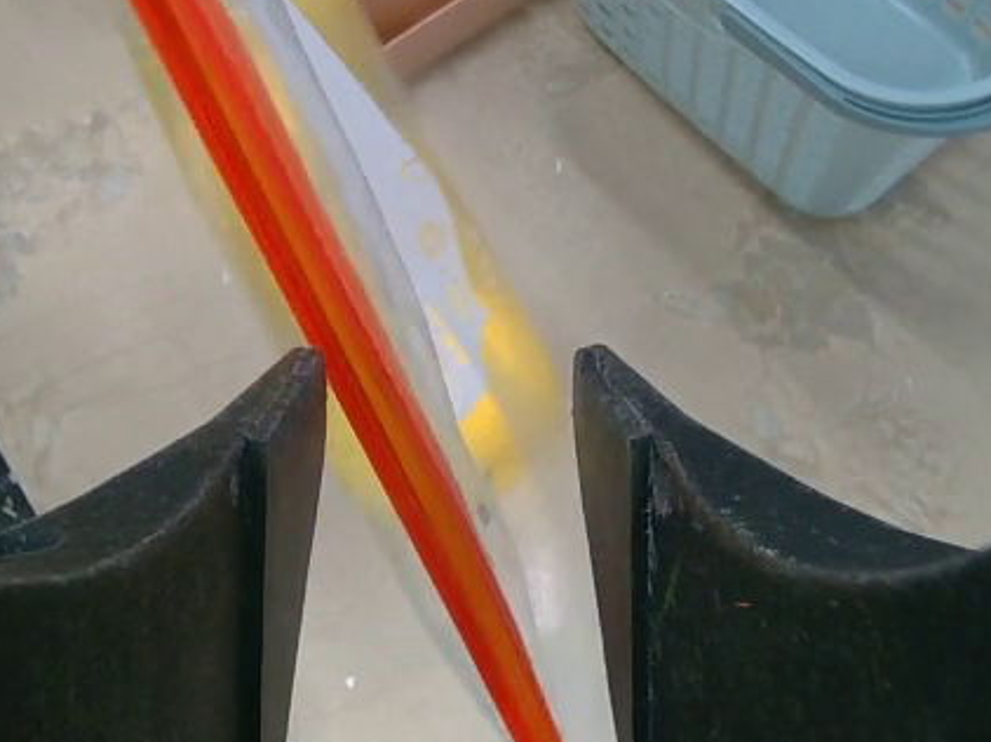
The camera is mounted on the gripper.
Along the approach direction, how far must the gripper still advance to reach the red zip strip at (231, 132)? I need it in centimeters.
~1.6 centimeters
Lateral offset, tool tip to the red zip strip at (231, 132)? I need it in centimeters.
left 3.1 centimeters
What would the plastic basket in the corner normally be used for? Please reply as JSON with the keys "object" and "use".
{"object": "plastic basket", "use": "holding and carrying small items"}
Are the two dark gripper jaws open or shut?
The two dark jaws are open, with a gap between them.
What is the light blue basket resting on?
The light blue basket is resting on a beige, mottled surface.
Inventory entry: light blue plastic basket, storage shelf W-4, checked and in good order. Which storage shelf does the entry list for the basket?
The entry lists the basket under storage shelf W-4.
